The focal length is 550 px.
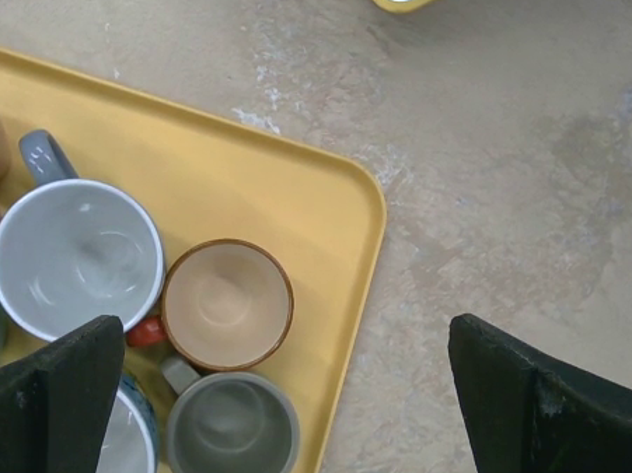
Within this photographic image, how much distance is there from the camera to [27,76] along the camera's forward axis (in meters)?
0.301

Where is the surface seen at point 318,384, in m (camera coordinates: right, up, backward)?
(0.001, -0.089, -0.328)

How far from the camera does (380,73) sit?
348 mm

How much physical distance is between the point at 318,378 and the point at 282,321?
0.072 m

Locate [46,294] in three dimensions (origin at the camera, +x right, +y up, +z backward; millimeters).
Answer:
(-119, -26, -236)

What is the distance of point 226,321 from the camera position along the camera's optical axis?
31.1 cm

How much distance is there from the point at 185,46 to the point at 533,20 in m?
0.225

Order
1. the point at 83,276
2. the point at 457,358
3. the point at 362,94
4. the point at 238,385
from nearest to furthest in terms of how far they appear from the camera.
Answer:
the point at 457,358 → the point at 83,276 → the point at 238,385 → the point at 362,94

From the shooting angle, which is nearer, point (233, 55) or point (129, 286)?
point (129, 286)

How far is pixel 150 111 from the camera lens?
0.313 meters

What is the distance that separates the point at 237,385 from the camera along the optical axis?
0.300 m

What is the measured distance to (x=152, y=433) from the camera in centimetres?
21.0

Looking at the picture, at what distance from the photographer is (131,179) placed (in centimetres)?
31.0

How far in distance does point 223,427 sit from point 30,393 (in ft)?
0.753

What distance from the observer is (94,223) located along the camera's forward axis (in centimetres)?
24.6

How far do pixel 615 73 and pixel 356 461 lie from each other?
30.9cm

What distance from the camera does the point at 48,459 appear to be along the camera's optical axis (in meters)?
0.099

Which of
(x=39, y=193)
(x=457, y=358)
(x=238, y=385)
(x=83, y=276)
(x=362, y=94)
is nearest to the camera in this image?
(x=457, y=358)

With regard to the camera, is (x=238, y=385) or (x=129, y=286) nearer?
(x=129, y=286)

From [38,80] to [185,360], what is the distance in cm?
17.7

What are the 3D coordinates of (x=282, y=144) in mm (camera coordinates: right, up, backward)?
(-20, 53, -325)

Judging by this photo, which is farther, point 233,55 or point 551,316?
point 551,316

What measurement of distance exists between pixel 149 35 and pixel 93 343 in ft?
0.804
